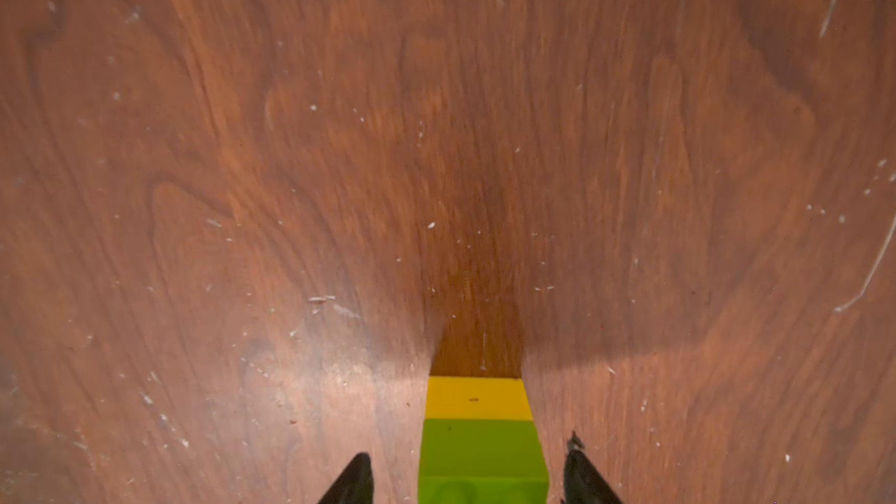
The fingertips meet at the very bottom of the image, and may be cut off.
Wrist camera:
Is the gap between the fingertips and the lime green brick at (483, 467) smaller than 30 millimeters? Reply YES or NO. YES
